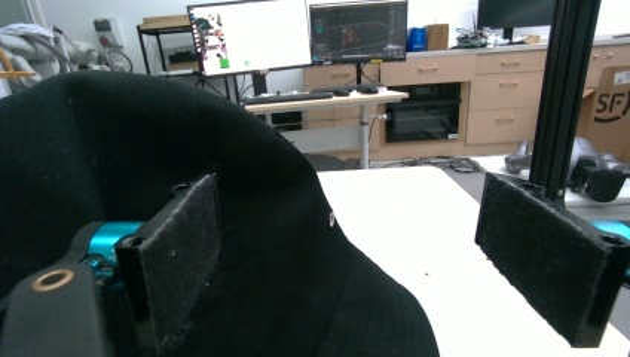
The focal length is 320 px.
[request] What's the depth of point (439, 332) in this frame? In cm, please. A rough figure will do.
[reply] That's 19 cm.
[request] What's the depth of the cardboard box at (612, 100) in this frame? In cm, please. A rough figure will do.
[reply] That's 211 cm.
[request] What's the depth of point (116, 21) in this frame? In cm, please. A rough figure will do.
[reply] That's 305 cm.
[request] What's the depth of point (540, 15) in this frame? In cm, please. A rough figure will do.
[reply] That's 270 cm.
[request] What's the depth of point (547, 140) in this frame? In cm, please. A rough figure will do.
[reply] That's 104 cm.
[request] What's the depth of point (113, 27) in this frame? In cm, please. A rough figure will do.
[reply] That's 304 cm.
